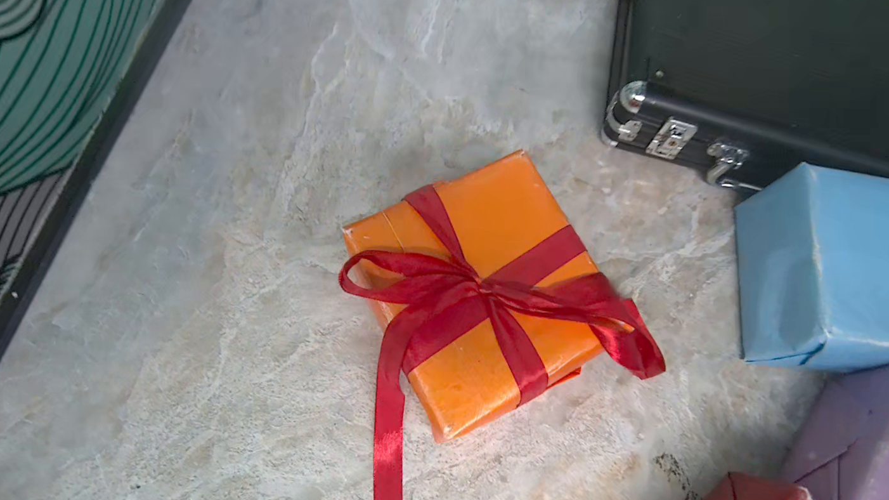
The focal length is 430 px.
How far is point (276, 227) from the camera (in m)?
0.33
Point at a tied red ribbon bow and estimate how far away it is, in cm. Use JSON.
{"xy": [447, 299], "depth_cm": 25.1}
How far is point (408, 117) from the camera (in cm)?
37.8
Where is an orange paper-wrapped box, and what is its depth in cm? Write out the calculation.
Pixel: (486, 285)
Opposite edges: (363, 220), (497, 416)
Span in the image = sqrt((497 - 363)^2 + (416 - 220)^2) = 237 px
True span: about 13.7 cm
Depth = focal length * true span / span in the image = 430 * 13.7 / 237 = 24.9 cm
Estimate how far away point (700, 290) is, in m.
0.37
